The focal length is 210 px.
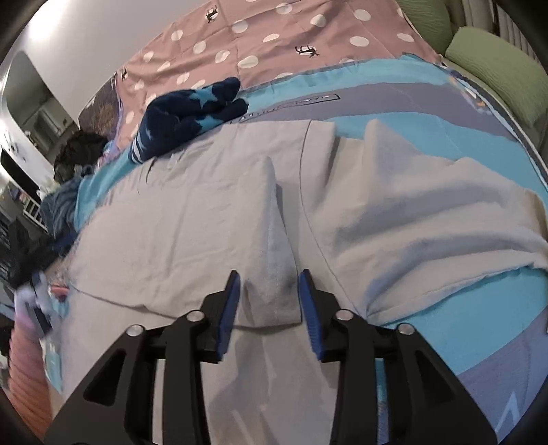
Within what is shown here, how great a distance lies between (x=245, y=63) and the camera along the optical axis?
0.551 meters

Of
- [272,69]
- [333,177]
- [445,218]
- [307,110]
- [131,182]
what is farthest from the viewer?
[272,69]

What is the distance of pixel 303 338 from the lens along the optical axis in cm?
11.0

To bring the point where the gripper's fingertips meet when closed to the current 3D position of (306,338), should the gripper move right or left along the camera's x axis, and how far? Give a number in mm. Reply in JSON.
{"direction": "right", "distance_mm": 20}

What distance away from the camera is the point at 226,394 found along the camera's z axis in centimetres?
10.3

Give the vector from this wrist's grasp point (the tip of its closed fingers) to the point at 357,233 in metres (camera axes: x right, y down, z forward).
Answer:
(0.057, -0.029, 0.003)

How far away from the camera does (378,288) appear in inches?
4.30

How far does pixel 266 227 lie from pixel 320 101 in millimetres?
220

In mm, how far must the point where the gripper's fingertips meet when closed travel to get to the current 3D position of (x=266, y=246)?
22

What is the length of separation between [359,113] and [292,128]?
0.281 feet

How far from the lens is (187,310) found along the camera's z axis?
0.149 metres

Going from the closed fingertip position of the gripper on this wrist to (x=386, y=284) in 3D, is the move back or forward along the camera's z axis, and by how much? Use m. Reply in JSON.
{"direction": "back", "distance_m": 0.020}

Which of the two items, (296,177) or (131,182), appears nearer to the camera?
(296,177)

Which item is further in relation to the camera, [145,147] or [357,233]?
[145,147]

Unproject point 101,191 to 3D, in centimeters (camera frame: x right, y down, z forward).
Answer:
(-66.6, -11.9, 62.1)

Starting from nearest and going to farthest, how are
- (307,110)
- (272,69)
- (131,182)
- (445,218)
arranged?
(445,218)
(307,110)
(131,182)
(272,69)

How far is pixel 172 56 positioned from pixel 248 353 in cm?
114.2

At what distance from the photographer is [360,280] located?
0.114 m

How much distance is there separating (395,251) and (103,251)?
372 millimetres

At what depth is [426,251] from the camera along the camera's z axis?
109 mm

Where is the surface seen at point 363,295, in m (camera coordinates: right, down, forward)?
(0.053, 0.043, 0.108)

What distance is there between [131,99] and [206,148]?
1.012m

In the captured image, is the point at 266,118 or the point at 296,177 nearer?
the point at 296,177

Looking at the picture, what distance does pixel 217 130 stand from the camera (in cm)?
31.2

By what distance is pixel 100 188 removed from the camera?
0.645 metres

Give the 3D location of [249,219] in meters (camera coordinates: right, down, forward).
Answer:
(-0.016, -0.002, 0.155)

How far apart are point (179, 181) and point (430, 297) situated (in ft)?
0.945
